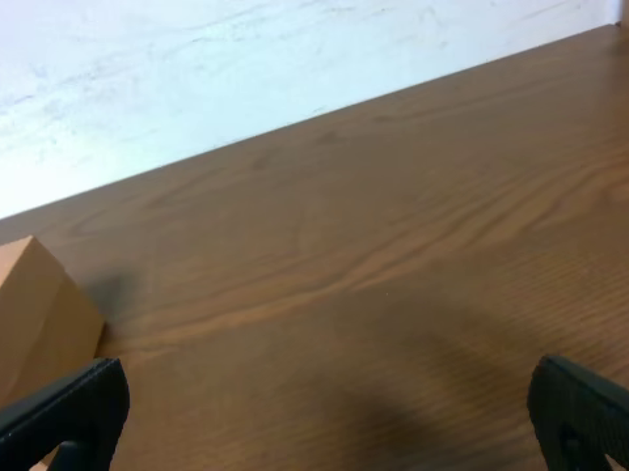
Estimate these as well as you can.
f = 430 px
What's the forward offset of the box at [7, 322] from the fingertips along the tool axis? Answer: 14 centimeters
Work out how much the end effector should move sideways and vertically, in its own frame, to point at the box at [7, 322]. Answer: left: 20 centimeters / down: 9 centimeters
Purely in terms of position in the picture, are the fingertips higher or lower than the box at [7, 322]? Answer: lower
